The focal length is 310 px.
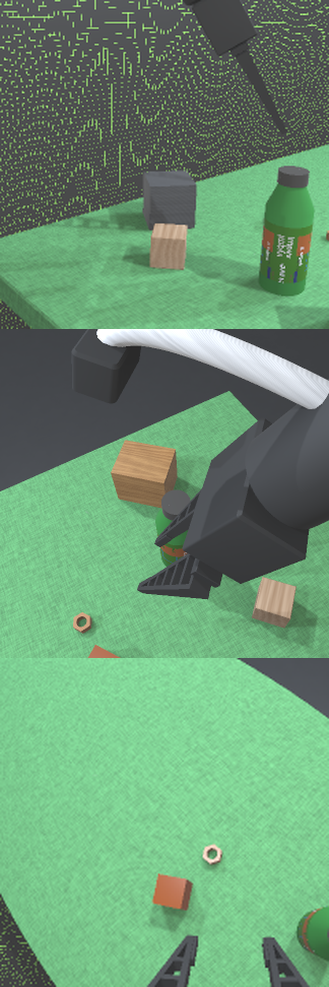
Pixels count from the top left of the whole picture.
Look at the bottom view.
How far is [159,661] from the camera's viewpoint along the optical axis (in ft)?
1.567

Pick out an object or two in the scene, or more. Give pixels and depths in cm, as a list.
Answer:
- nut (213, 849): 33.9 cm
- block (173, 891): 31.3 cm

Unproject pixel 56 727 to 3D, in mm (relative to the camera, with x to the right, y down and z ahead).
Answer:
(-186, -159, 492)

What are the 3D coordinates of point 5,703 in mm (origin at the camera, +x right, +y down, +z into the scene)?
(-345, -250, 575)

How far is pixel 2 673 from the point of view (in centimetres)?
63.3

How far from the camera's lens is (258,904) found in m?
0.313

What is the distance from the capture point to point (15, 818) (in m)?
0.455

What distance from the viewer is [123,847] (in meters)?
0.381

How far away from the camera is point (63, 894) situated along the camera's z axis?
38.7 cm

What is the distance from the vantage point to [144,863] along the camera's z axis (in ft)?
1.203

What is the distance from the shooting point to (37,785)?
1.513 ft
